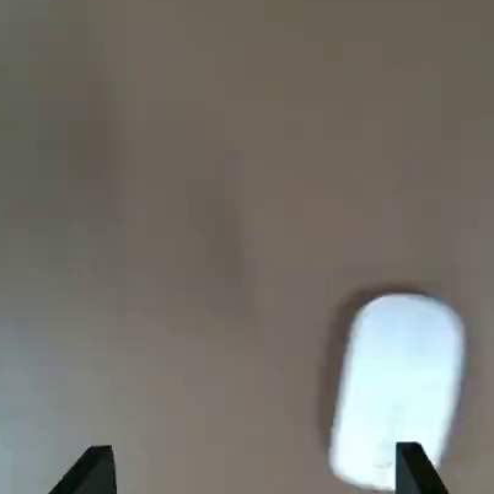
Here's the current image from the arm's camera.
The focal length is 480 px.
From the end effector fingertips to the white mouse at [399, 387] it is 12 cm.
